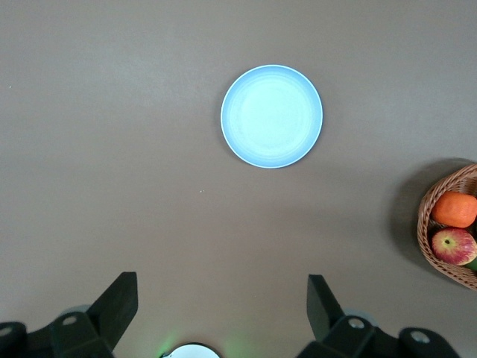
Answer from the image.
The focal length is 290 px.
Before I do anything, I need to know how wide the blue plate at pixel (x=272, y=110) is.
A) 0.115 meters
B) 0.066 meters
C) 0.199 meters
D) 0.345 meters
C) 0.199 meters
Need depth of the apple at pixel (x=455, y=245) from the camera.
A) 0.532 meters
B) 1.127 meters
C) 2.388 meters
A) 0.532 meters
